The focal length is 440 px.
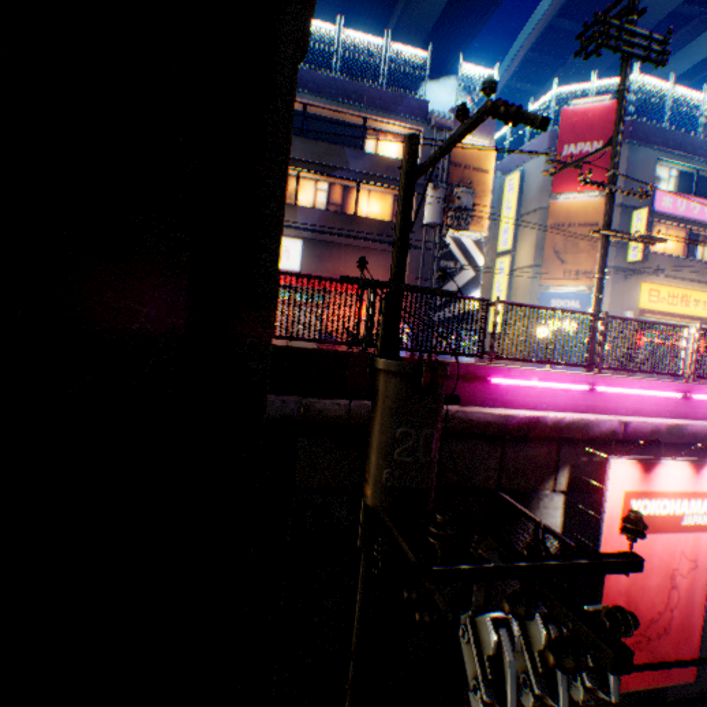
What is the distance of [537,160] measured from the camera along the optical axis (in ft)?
75.0

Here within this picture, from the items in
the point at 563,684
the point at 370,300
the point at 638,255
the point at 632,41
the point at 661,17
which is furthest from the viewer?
the point at 661,17

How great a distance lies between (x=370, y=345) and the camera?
7.93 metres

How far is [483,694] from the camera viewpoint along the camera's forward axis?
2.17 m

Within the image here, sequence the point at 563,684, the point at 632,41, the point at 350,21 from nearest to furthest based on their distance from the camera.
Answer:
the point at 563,684 → the point at 632,41 → the point at 350,21

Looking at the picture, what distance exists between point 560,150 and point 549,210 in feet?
9.94

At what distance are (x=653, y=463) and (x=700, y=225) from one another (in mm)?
20477

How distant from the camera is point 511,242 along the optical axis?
2413 centimetres

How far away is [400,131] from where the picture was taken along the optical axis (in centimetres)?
2136

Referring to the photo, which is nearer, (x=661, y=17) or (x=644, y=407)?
(x=644, y=407)

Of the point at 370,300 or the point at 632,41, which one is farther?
the point at 632,41

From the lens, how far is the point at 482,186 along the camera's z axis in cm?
2145

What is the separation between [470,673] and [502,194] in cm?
2699

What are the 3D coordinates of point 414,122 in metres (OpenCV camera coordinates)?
(2.98, -11.09, 20.71)

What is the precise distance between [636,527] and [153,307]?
12.9 feet

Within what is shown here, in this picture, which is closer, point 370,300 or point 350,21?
point 370,300

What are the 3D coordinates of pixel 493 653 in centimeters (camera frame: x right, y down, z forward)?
(72, 152, 219)

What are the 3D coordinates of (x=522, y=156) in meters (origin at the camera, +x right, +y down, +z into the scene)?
(9.72, -11.29, 24.40)

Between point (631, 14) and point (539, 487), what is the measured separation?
10.3 metres

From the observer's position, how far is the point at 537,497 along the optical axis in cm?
792

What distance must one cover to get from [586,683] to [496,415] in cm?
531

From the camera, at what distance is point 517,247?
2396 centimetres

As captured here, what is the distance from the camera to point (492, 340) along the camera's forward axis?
820cm
